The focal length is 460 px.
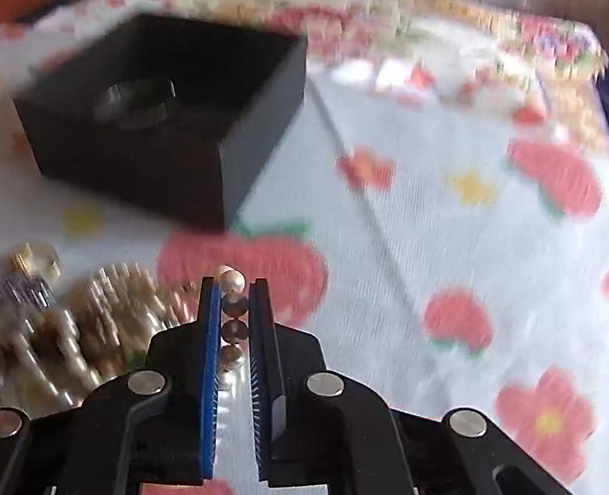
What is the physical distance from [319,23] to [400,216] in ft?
3.140

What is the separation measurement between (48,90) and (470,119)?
0.285m

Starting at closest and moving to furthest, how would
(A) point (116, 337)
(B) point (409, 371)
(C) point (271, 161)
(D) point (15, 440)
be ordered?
(D) point (15, 440) < (A) point (116, 337) < (B) point (409, 371) < (C) point (271, 161)

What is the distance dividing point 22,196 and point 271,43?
0.586 feet

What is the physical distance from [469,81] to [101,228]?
871 millimetres

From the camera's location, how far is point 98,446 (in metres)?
0.063

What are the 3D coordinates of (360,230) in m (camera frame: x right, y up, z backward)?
(0.029, 0.008, -0.237)

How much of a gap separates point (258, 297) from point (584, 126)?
993 millimetres

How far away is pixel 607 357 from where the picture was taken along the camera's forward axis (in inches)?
7.71

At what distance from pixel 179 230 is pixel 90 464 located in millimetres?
175

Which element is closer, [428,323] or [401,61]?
[428,323]

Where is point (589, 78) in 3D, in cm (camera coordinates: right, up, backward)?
(76.8, 39.9, -97.8)

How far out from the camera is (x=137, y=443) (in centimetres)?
7.1

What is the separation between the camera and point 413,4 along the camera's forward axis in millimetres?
1148

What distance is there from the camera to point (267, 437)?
0.255 ft

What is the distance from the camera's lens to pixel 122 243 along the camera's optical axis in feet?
0.716

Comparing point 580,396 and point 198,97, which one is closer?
point 580,396

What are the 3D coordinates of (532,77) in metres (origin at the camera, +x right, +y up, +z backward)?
(0.571, 0.385, -0.970)

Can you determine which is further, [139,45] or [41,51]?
[41,51]

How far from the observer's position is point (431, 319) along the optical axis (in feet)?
0.678

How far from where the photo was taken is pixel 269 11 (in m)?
1.070

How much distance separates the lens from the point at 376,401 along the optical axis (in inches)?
3.21

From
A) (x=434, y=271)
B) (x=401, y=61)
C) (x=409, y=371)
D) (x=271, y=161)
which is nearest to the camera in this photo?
(x=409, y=371)
